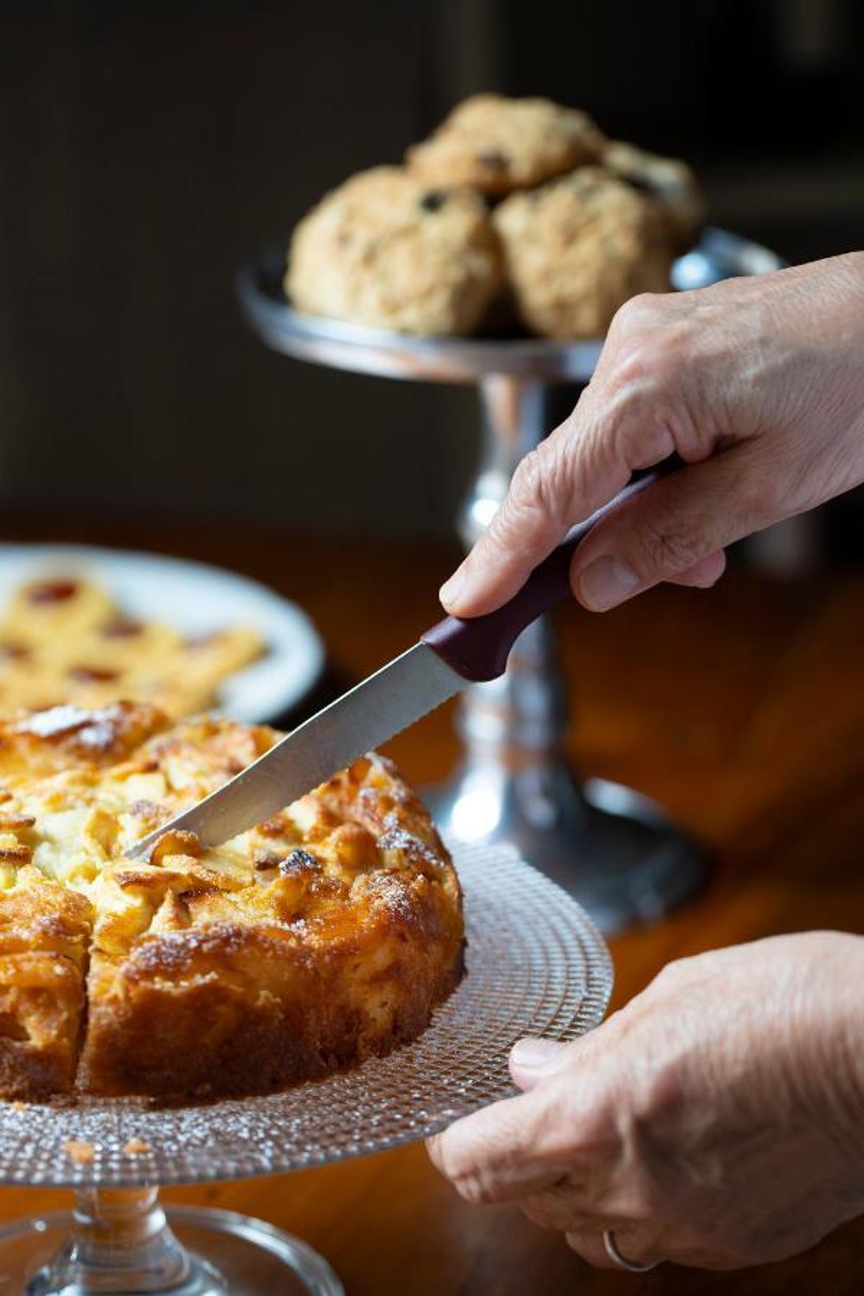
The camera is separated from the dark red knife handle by 0.799 meters.
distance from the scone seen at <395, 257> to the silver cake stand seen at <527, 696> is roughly 0.195 meters
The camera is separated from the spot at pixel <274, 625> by 1.270 meters.
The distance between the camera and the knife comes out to 0.789 meters.
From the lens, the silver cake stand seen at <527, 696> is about 1.161 meters away.
